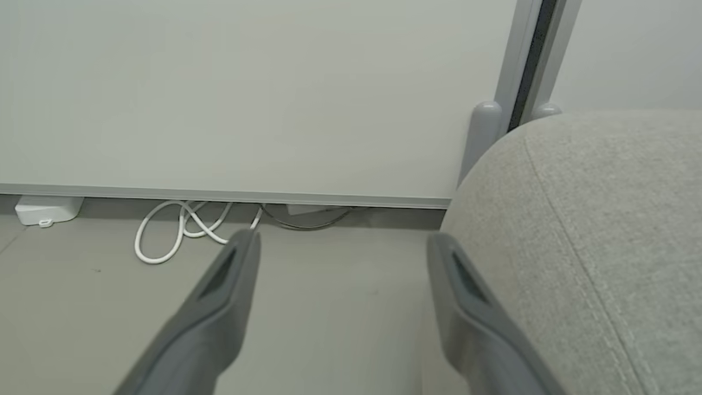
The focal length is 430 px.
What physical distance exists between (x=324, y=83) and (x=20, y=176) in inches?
20.46

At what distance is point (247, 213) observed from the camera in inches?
29.39

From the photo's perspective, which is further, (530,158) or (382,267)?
(382,267)

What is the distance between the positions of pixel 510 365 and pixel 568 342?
0.396 feet

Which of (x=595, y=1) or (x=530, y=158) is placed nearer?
(x=530, y=158)

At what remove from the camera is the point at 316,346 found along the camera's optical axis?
0.535 metres

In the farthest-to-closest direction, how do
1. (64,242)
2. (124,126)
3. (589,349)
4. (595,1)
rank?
1. (64,242)
2. (124,126)
3. (595,1)
4. (589,349)

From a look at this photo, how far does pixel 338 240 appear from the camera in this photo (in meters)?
0.701

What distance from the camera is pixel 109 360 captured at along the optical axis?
506mm

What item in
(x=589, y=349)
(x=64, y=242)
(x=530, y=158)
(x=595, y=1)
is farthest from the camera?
(x=64, y=242)

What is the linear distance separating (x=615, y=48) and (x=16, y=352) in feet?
2.759

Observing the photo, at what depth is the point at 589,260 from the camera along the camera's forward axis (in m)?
0.188

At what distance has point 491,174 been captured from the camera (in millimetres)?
298

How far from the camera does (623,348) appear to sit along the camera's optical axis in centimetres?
15.0

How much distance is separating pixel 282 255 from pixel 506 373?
621 mm

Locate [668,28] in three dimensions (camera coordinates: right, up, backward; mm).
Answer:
(380, 203, -511)

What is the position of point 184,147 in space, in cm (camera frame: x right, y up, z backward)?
(-24.7, 7.3, -62.9)

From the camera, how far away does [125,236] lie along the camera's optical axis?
2.275 ft

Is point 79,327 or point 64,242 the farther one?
point 64,242

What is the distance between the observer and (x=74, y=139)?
0.627 m

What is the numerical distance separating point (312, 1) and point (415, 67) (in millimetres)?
150

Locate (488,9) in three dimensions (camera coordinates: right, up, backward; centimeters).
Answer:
(16.1, 22.1, -51.2)

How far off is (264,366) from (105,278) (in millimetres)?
296
